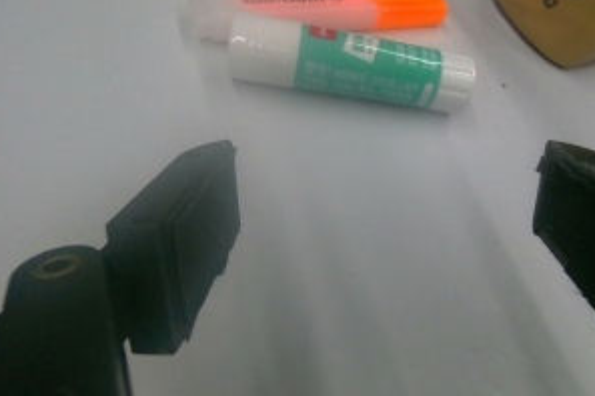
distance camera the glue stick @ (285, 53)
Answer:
roughly 16.2 cm
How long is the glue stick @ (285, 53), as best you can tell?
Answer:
roughly 9.6 cm
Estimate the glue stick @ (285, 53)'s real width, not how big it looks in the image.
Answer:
roughly 2.3 cm
